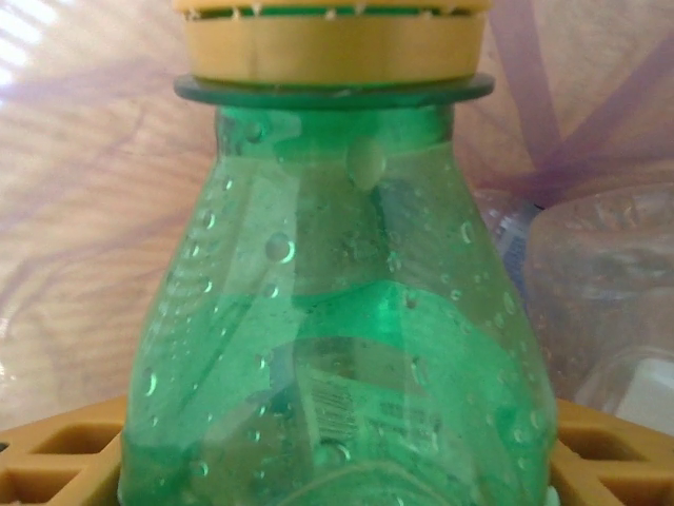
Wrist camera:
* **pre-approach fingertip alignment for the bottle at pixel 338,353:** right: 0.0 cm / up: 3.2 cm
